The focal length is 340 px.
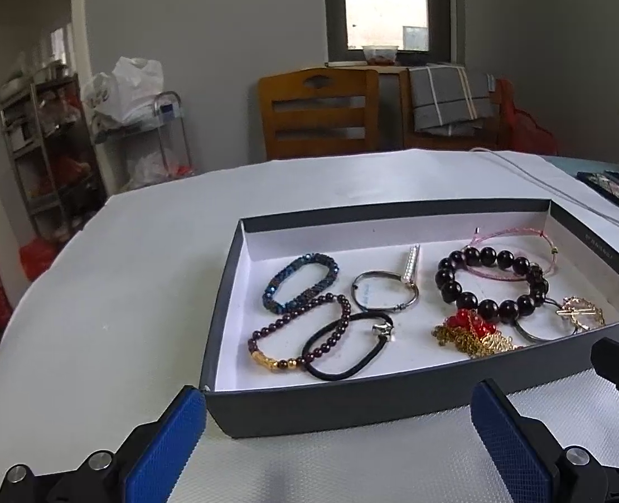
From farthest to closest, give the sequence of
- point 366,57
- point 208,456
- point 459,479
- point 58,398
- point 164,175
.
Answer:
point 366,57
point 164,175
point 58,398
point 208,456
point 459,479

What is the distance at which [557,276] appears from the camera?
0.23 meters

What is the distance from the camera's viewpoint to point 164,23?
96.9cm

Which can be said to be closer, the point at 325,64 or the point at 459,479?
the point at 459,479

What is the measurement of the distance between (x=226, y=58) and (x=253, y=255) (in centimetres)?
106.7

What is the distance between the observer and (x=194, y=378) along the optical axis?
0.623 ft

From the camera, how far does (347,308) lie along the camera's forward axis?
21.9 cm

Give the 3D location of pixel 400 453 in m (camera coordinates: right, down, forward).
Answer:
(0.042, 0.094, 0.137)

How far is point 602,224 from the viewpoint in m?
0.31

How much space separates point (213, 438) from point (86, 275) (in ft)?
0.86

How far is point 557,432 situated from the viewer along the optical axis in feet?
0.41

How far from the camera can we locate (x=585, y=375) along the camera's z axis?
0.493 ft

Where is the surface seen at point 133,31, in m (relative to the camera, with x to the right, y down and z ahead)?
(-0.672, -0.842, 0.969)

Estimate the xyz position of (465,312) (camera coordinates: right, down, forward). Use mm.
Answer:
(92, 35, 185)

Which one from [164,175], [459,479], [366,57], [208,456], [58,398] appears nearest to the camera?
[459,479]

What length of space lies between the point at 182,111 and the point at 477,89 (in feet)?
3.37

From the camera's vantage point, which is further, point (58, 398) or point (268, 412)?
point (58, 398)

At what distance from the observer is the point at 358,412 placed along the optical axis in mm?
144

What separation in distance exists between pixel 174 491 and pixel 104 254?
11.92 inches

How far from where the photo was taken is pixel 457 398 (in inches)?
5.74

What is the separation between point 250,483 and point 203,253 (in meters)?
0.23

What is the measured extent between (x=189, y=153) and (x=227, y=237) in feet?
3.24

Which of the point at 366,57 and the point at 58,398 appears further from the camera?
the point at 366,57
